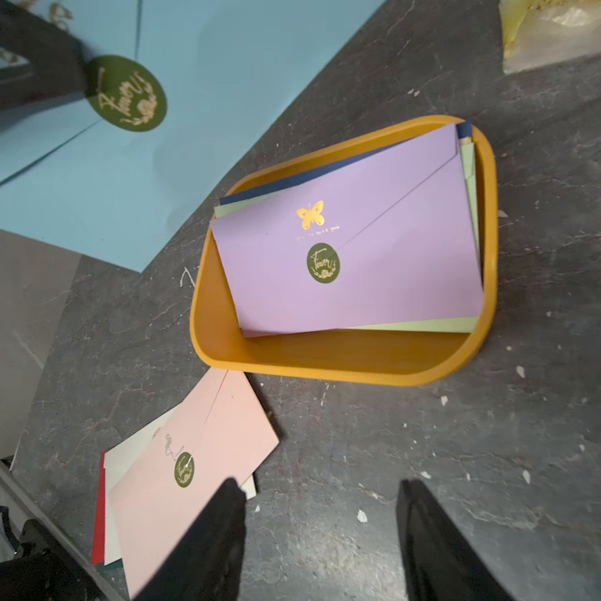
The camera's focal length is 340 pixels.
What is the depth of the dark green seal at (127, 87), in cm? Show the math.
Real span ~ 2.6 cm
Edges: (110, 123), (139, 64)
Span in the image = sqrt((139 - 110)**2 + (123 - 64)**2) = 66 px
Distance from the camera = focal length * real span / span in the image = 340 * 2.6 / 66 = 13.4 cm
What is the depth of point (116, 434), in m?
0.426
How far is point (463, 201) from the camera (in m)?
0.193
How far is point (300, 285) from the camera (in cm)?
27.0
